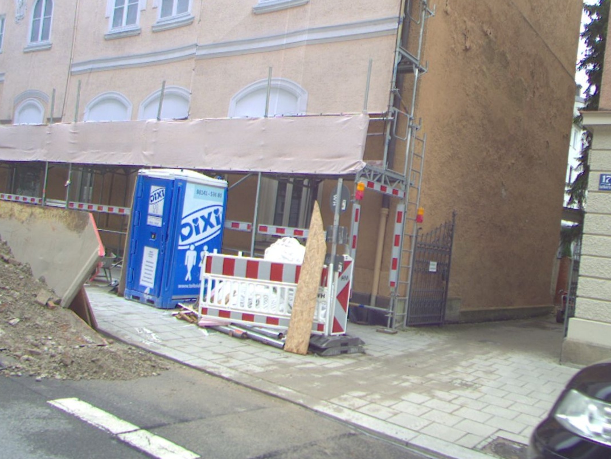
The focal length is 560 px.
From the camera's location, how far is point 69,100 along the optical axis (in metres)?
15.7

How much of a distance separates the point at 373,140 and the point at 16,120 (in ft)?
38.3

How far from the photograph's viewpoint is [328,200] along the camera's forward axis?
38.5ft

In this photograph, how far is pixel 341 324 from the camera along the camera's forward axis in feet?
26.2

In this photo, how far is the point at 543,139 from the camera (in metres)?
16.3

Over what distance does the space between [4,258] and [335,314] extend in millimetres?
4645

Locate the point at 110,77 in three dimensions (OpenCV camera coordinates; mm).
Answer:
(-4805, -3614, 14596)

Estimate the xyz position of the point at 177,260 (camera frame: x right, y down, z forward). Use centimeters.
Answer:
(-211, 51, 965)

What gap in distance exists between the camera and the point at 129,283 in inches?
403

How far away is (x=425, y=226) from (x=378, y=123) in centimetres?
218

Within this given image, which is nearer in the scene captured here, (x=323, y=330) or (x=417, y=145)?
(x=323, y=330)

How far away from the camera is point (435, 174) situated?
1123cm

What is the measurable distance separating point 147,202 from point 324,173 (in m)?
3.22

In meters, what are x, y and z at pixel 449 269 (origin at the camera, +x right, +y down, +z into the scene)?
(3.04, 0.82, 11.57)

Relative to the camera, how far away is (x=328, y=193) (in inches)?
461

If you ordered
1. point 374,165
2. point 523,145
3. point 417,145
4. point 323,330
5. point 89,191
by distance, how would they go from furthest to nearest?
point 89,191, point 523,145, point 417,145, point 374,165, point 323,330

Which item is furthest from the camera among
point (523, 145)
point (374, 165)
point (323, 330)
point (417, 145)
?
point (523, 145)

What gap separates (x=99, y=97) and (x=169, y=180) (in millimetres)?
5355

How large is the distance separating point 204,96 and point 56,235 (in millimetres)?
5260

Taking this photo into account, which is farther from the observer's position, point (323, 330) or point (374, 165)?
point (374, 165)

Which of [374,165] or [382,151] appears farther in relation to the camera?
[382,151]

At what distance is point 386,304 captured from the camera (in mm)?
10443

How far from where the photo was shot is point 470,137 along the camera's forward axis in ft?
40.4
